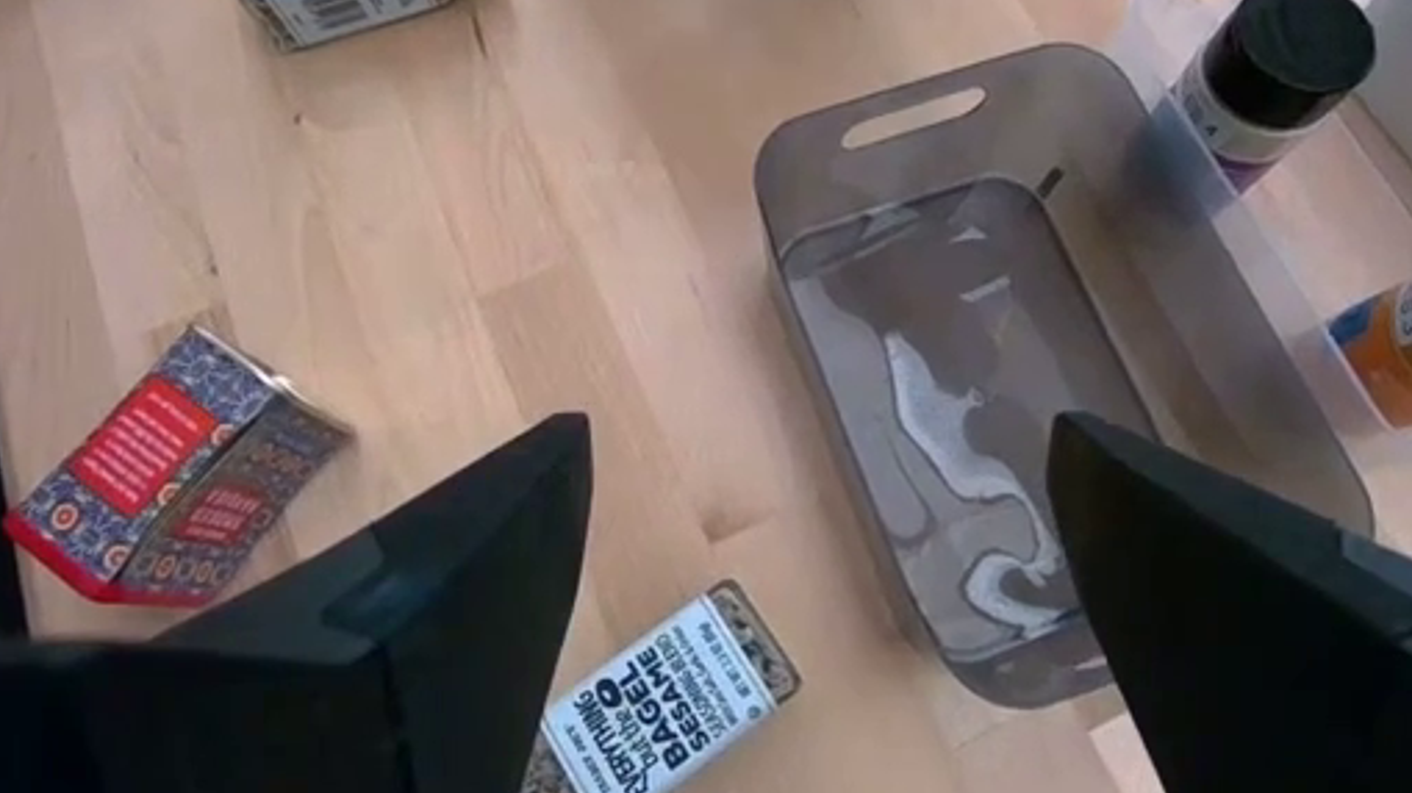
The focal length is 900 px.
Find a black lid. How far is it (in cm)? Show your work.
Location: (1291, 51)
Edge pixels: (1241, 5), (1337, 101)
Size in pixels = sqrt((1337 - 1241)^2 + (101 - 5)^2) = 136 px
Actual size: about 4.2 cm
Depth = focal length * actual size / size in pixels = 900 * 4.2 / 136 = 27.8 cm
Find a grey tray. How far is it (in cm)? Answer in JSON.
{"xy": [1013, 289], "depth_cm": 37.3}
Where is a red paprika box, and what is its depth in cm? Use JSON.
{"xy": [145, 519], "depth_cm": 27.1}
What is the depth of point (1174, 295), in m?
0.331
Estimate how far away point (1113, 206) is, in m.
0.361
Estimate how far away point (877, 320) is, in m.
0.367
